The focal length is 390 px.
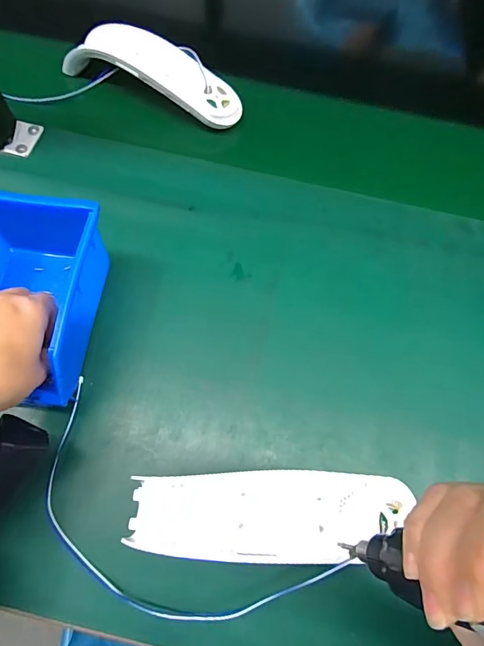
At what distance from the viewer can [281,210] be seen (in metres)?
0.372

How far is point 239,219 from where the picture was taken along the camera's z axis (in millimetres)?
367

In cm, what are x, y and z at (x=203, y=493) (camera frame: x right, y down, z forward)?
(-2.6, 11.3, 25.9)

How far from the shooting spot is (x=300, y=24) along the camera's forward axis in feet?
3.715

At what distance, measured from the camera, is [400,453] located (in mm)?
299

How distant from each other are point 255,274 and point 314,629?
0.269 metres

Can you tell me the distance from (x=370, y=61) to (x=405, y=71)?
0.105 m

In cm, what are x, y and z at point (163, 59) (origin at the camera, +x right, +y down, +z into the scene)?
(-7.9, -26.5, 39.2)

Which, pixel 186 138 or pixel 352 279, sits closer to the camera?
pixel 352 279

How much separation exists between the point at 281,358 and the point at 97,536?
18.5 centimetres

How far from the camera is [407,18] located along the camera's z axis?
40.35 inches

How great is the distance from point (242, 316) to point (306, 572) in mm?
190

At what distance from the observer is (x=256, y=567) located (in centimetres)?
26.4

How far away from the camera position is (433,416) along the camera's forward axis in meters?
0.315

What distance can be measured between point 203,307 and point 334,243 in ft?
0.439

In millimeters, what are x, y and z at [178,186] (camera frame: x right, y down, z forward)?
(-61, -131, 375)

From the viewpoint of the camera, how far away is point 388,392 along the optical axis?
1.043ft

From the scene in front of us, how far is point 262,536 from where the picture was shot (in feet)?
0.807

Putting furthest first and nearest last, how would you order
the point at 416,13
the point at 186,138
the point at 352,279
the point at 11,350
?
1. the point at 416,13
2. the point at 186,138
3. the point at 352,279
4. the point at 11,350

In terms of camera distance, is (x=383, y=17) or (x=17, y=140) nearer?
(x=17, y=140)

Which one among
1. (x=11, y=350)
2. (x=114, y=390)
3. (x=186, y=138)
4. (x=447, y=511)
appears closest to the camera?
(x=447, y=511)

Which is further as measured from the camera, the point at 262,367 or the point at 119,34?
the point at 119,34

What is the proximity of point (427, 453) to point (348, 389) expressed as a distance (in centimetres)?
7.6
